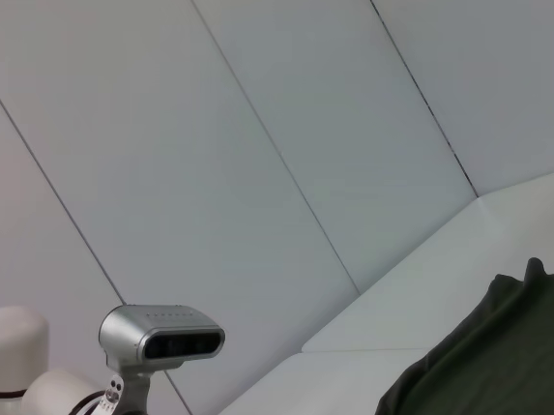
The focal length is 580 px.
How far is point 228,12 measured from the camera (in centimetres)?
109.1

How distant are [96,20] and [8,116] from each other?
0.218 meters

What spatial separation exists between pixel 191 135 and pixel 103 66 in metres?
0.181

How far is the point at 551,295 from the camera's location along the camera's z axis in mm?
650

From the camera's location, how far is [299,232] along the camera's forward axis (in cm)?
108.3

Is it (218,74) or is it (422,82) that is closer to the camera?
(218,74)

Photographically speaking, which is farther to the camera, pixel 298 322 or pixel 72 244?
pixel 298 322

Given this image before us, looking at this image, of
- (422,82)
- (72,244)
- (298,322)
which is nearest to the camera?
(72,244)

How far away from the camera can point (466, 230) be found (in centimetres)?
108.7

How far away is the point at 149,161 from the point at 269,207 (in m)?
0.229

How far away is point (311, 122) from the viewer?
3.727ft

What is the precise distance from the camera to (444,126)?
124.2 centimetres

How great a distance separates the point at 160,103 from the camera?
101.0 cm

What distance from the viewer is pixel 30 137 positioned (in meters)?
0.908

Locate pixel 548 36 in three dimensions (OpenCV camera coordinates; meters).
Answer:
(0.458, -0.289, 0.987)

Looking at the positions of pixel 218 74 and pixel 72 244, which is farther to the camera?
pixel 218 74

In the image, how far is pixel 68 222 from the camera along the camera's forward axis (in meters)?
0.909

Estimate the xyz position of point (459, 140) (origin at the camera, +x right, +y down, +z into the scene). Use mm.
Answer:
(385, -141, 1230)

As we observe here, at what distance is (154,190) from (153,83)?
0.609ft

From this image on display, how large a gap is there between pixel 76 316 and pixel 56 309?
3.1 cm

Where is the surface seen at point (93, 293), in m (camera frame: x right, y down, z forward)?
(-0.279, 0.131, 0.904)

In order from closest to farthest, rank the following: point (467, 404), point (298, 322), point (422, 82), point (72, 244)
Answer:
1. point (467, 404)
2. point (72, 244)
3. point (298, 322)
4. point (422, 82)

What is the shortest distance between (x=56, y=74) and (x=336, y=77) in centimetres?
52.4
